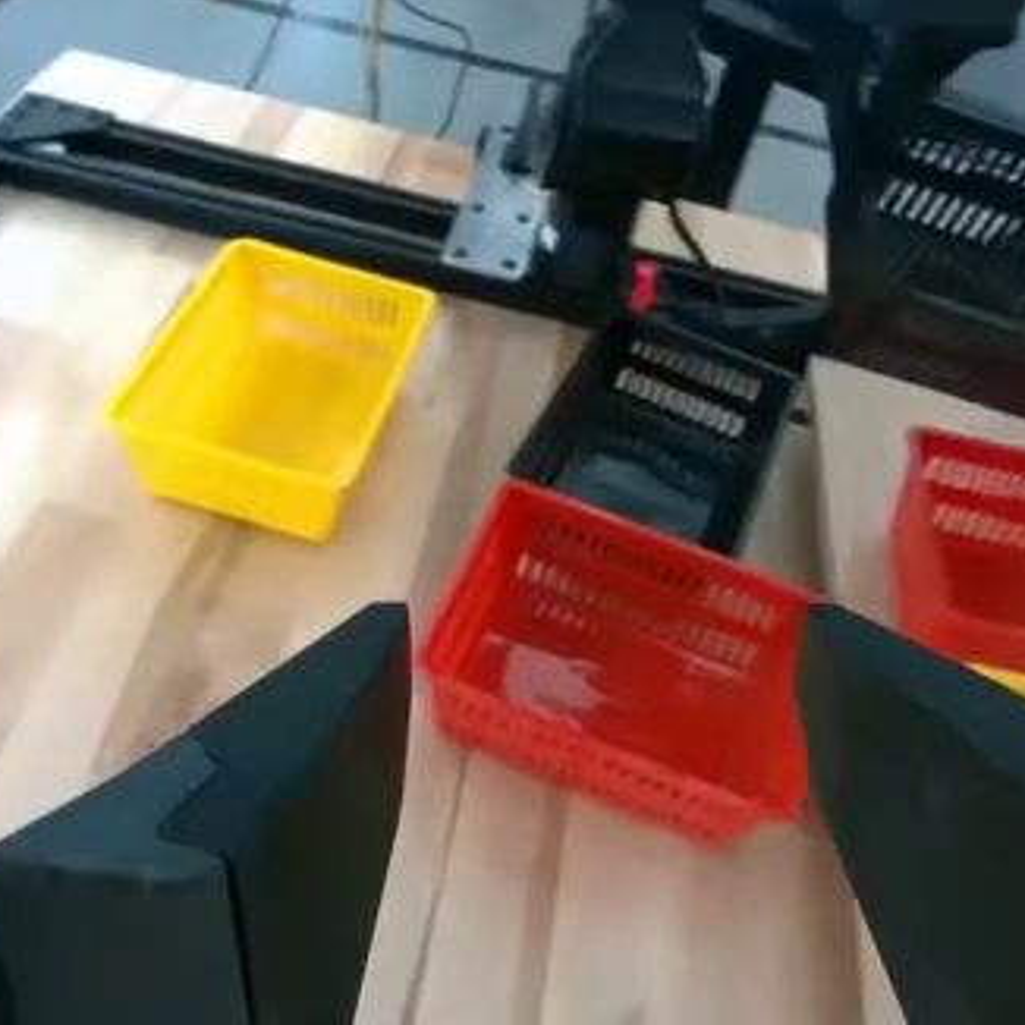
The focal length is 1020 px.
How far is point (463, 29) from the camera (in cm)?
282.1
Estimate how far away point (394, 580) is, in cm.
47.7
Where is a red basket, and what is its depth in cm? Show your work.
Location: (614, 642)
Opposite edges: (587, 789), (685, 544)
Size in the image = √((685 − 587)² + (789 − 544)²) = 264 px
True size ≈ 11.3 cm
Depth = focal length × true size / size in the image = 1020 × 11.3 / 264 = 43.7 cm
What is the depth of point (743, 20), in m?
0.90
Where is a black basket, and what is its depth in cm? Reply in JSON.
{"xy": [649, 441], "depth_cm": 57.4}
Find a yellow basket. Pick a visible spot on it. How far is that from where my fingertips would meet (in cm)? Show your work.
Where the fingertips would meet: at (609, 646), depth ≈ 11.0 cm
Yellow basket: at (249, 407), depth ≈ 53.7 cm
Ahead = object depth − fingertip depth = 53.7 − 11.0 = 42.7 cm
Right of the fingertips ≈ -15.0 cm
Down from the fingertips ≈ -5.1 cm
Distance = √(ahead² + right² + down²) = √(42.7² + (-15.0)² + (-5.1)²) = 45.5 cm
